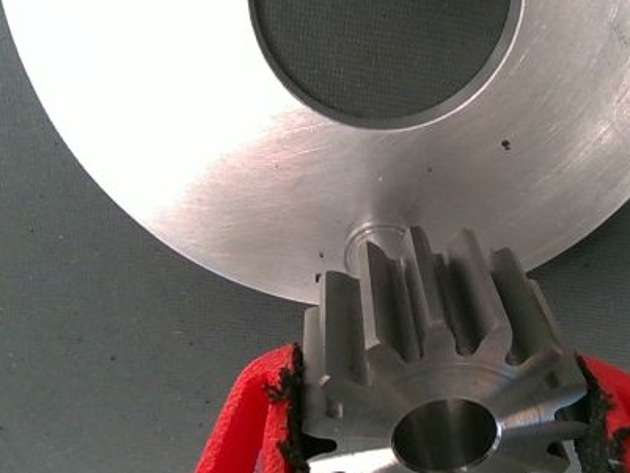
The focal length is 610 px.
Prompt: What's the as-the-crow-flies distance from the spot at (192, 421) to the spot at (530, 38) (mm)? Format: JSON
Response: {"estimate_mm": 125}

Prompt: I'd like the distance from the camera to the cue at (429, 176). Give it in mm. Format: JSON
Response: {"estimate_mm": null}

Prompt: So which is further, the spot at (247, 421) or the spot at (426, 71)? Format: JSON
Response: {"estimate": "spot at (426, 71)"}

